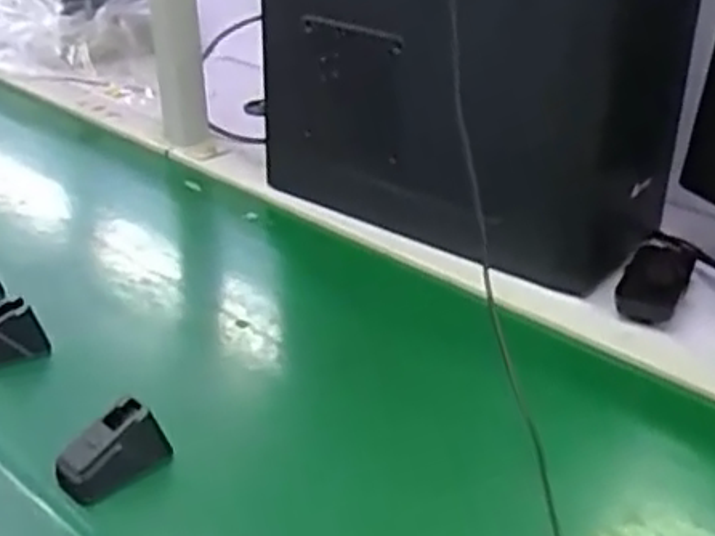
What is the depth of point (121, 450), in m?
0.598
